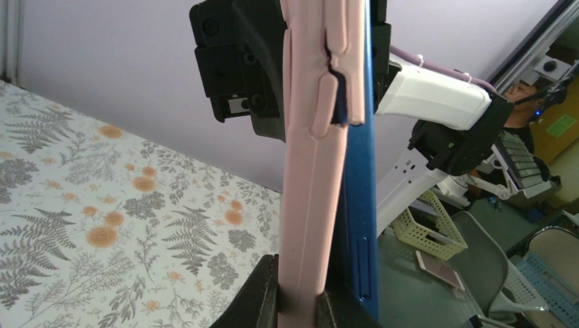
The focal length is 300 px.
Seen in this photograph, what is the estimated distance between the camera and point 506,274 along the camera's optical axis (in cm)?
90.5

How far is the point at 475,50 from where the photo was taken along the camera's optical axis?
0.668 metres

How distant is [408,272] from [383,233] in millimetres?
129

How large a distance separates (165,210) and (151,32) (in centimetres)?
38.5

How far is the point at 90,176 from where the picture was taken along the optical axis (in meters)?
0.548

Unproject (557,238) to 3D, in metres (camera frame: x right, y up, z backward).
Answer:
(1.215, -0.344, -1.333)

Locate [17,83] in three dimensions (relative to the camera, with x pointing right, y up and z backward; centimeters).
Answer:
(-63.4, 18.4, -67.9)

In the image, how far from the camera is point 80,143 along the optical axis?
1.955ft

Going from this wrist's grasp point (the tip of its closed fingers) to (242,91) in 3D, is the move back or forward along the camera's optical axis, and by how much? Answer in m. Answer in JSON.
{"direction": "forward", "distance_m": 0.071}

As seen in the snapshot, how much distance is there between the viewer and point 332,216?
0.215 ft

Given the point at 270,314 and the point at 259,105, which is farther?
the point at 259,105

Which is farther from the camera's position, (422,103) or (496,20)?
(496,20)

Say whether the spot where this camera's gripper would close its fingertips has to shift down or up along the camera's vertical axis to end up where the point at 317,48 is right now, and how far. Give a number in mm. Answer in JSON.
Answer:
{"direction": "up", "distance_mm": 56}

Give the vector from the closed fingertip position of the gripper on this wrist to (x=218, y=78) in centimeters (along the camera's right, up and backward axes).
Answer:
(-4.1, 8.1, -6.5)

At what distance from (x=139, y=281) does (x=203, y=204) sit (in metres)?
0.212

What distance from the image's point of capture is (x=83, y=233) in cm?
46.1

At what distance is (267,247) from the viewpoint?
631 millimetres

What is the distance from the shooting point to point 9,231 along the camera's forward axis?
0.412 metres

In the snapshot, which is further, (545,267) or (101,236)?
(545,267)

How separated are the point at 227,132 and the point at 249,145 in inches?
2.63

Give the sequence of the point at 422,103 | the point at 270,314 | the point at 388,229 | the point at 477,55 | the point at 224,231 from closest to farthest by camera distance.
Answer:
the point at 270,314 → the point at 422,103 → the point at 224,231 → the point at 477,55 → the point at 388,229

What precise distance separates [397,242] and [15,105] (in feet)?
3.284

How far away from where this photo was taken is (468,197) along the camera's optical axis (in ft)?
4.564

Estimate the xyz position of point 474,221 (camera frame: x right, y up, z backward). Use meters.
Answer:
(0.623, -0.199, -0.995)

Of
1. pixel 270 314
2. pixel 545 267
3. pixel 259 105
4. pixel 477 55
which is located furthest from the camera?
pixel 545 267

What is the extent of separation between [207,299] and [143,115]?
19.08 inches

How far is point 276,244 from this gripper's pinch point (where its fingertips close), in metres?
0.573
